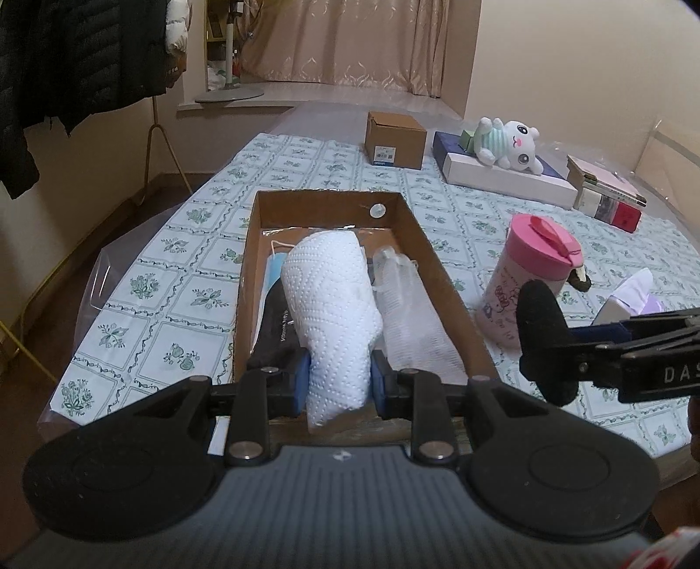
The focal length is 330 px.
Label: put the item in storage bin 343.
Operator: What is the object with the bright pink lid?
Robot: A lidded drink cup
Operator: Depth estimate for the long brown cardboard box @ <431, 258>, please. A rough figure will do. Spell it out.
Robot: thirty-seven centimetres
Operator: Find out if the white embossed paper-towel wad @ <333, 307> is farther than 10 centimetres from the camera
Robot: yes
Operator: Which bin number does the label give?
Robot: Bin 343
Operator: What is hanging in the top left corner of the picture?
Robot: It is a dark puffy jacket.
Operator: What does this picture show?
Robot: A gripper holds a wad of white textured paper over an open box on a table with a patterned cover, with various household items around it.
Operator: Does the surface at <244, 415> appear deeper in the image than the surface at <187, 164>?
Robot: no
Operator: How far apart, point to point, are the long brown cardboard box @ <431, 258> and the white embossed paper-towel wad @ <333, 307>? A rough figure will do. Spell it out.
Robot: twenty-four centimetres
